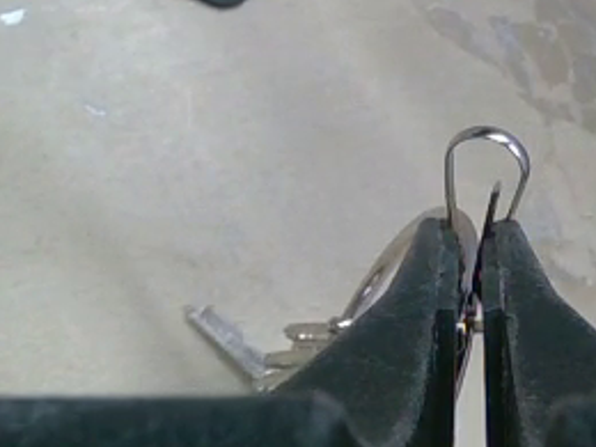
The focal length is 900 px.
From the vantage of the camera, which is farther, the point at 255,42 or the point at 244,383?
the point at 255,42

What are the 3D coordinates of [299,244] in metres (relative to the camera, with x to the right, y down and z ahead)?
(0.001, 0.006, 0.290)

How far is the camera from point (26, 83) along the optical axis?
0.280 metres

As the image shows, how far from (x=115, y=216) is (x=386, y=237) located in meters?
0.085

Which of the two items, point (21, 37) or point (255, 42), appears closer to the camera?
point (21, 37)

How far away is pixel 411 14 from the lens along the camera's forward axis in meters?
0.331

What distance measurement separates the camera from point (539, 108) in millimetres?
336

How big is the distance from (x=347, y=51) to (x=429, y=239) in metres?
0.196

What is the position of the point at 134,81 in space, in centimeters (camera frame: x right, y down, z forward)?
(-5.0, -4.4, 29.0)

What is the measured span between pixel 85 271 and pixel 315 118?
8.8 centimetres

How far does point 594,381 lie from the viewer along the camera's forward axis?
0.261ft

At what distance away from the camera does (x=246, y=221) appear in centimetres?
28.7

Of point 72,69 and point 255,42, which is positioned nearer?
point 72,69

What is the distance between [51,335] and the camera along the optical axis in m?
0.262

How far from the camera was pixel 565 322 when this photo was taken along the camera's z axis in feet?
0.314

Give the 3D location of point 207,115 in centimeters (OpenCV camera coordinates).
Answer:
(-2.8, -3.4, 29.4)

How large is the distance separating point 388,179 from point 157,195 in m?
0.076

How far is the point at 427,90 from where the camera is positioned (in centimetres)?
32.3

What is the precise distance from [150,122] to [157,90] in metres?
0.011

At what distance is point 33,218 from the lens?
0.269 m

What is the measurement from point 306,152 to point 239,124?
2.3 centimetres
